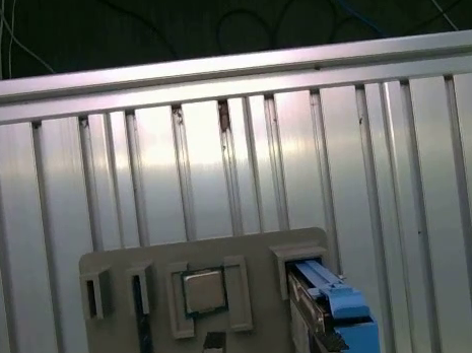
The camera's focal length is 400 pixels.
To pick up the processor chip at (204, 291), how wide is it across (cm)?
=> I'd estimate 3.2 cm.
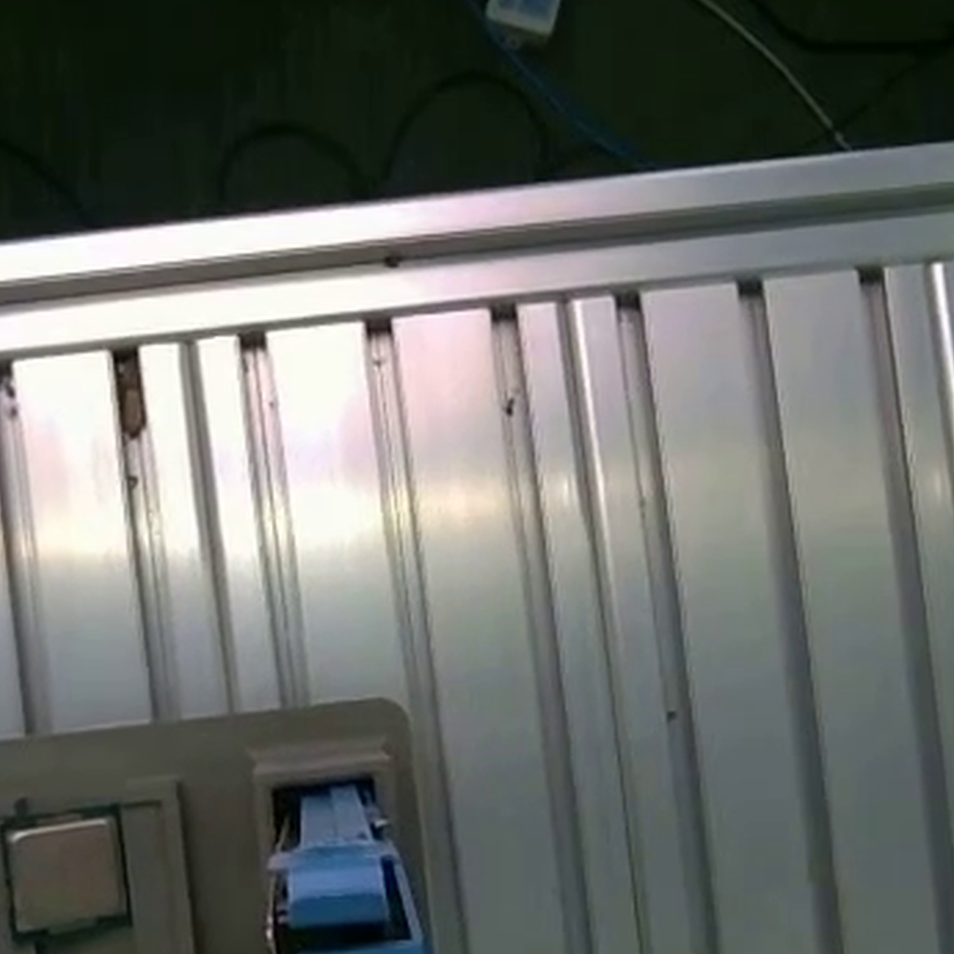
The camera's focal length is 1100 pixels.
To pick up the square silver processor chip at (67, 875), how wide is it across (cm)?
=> I'd estimate 3.2 cm.
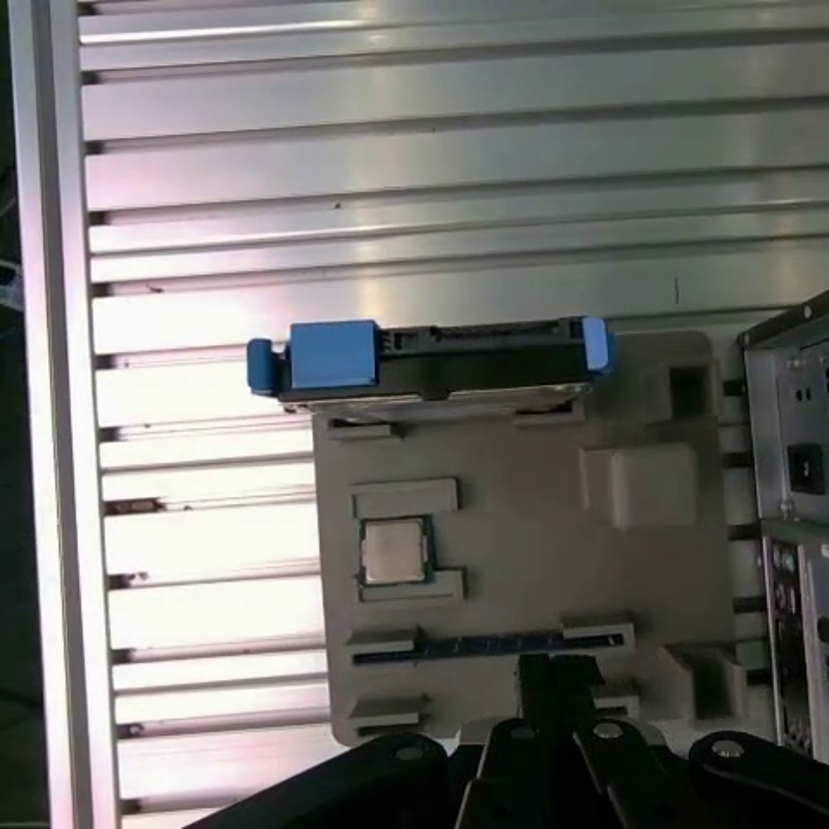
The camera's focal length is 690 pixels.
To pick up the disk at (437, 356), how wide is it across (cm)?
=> I'd estimate 2.3 cm.
